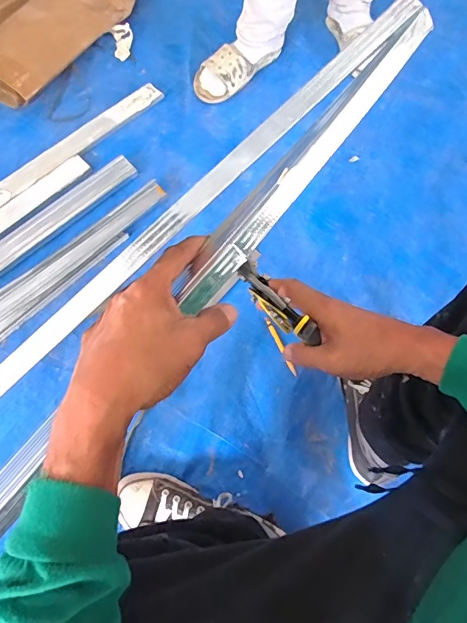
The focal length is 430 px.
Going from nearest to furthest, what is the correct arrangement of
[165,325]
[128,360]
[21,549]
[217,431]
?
[21,549] → [128,360] → [165,325] → [217,431]

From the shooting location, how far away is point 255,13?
2.936 ft

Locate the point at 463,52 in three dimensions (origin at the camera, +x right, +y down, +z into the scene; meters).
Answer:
(0.575, -0.647, 1.053)

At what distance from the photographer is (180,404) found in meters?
0.760

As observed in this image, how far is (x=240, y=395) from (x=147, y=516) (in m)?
0.235

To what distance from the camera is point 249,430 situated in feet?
2.453

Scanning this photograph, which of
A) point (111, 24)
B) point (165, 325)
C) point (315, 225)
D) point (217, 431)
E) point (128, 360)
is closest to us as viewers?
point (128, 360)

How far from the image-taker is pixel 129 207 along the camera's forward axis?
852mm

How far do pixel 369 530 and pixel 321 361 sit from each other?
15.0cm

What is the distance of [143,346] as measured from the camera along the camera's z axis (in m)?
0.289

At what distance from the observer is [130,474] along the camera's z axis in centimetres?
70.3

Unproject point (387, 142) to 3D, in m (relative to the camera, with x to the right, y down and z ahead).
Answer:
(0.353, -0.389, 0.976)

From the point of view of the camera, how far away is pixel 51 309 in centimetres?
78.6

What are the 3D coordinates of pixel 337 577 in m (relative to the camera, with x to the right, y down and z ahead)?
(0.077, 0.195, 0.339)

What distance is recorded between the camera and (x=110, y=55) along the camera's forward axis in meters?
1.027

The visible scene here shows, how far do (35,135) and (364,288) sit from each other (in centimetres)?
79.3

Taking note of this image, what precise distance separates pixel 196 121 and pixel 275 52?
0.284 metres

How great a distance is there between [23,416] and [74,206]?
1.371 feet

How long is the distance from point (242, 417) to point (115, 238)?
416 mm

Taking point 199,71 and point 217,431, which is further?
point 199,71

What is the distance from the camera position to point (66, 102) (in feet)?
3.122

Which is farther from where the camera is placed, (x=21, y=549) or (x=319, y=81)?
(x=319, y=81)

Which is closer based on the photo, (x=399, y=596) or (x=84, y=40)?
(x=399, y=596)
